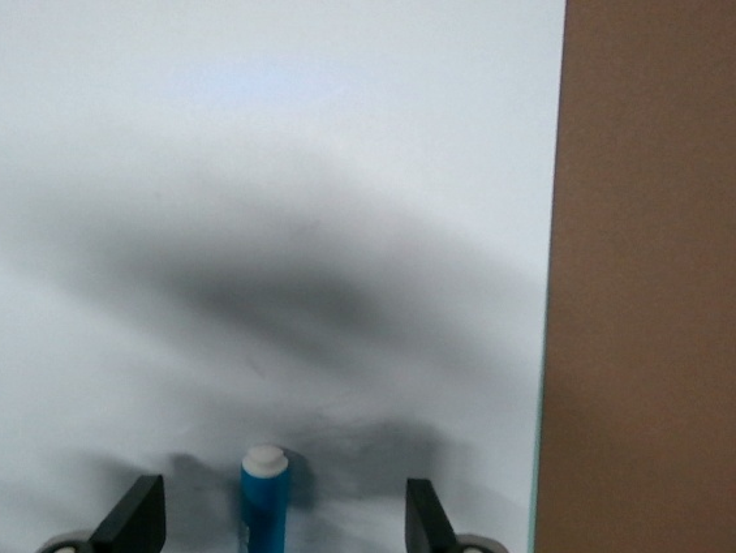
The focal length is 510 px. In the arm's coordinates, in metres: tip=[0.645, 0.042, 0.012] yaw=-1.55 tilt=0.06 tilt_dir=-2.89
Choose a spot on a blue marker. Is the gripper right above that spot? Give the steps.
Blue marker: at (263, 543)
Spot straight below the gripper: (289, 489)
Gap right in the picture ≈ -0.009 m
Gap up in the picture ≈ -0.019 m
Picture right, in the arm's axes = (cos(yaw), sin(yaw)) = (cos(-1.55), sin(-1.55)) = (0.021, -1.000)
Picture up, in the arm's axes = (-sin(yaw), cos(yaw)) = (1.000, 0.021)
Move = gap right × picture right + gap up × picture up = -0.009 × (0.021, -1.000) + (-0.019) × (1.000, 0.021) = (-0.019, 0.009) m
New position = tip + move = (0.645, 0.042) + (-0.019, 0.009) = (0.626, 0.051) m
Distance to move = √((-0.019)² + 0.009²) = 0.021 m
Lined up (within 0.02 m)? 0.021 ≥ 0.02, so no
